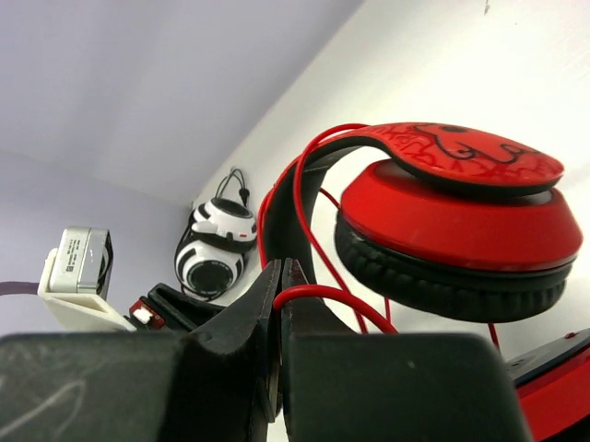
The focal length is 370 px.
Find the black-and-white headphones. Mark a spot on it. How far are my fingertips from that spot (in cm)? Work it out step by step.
Where the fingertips would meet: at (284, 270), depth ≈ 14.9 cm
Black-and-white headphones: at (218, 238), depth ≈ 50.2 cm
Forward = object depth − fingertip depth = 50.2 − 14.9 = 35.3 cm
Right of the fingertips ≈ -10.3 cm
Down from the fingertips ≈ 0.2 cm
Total distance = √(forward² + right² + down²) = √(35.3² + (-10.3)² + 0.2²) = 36.8 cm
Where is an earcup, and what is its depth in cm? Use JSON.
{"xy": [452, 292], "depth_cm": 10.8}
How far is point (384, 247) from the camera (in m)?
0.12
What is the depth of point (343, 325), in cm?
8.4
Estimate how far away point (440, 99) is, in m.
0.35
